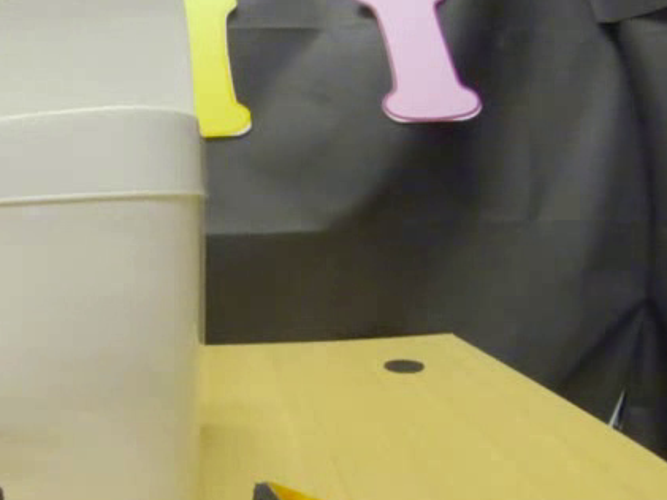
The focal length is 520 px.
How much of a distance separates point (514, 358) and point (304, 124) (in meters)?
0.57

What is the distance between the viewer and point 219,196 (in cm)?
75.1

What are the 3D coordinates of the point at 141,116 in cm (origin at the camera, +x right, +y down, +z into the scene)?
(-8.5, -7.2, 21.6)

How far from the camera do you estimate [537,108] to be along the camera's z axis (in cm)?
80.9

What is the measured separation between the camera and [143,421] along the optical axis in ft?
0.78

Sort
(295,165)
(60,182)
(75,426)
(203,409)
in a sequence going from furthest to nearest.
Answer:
(295,165)
(203,409)
(75,426)
(60,182)

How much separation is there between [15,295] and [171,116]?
12.6 cm

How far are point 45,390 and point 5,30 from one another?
362 millimetres

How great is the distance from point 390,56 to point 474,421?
60.9 centimetres

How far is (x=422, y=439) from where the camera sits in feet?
1.51

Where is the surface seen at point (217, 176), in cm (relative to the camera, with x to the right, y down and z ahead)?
(-17.2, -12.8, 75.1)

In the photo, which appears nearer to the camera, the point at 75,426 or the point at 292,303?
the point at 75,426

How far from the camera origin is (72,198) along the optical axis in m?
0.21

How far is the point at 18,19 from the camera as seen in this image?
0.34 meters

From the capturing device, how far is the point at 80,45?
0.36m

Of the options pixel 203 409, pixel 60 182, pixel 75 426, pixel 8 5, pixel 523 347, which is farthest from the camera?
pixel 523 347

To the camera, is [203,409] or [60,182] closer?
[60,182]

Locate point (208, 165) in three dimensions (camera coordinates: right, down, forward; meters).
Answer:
(-0.187, -0.149, 0.750)

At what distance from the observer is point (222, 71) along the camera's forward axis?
0.75 meters

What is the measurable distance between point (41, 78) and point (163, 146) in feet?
0.80

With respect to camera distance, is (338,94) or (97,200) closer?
(97,200)

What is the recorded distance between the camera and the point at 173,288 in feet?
0.78

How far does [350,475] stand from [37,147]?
0.37 m
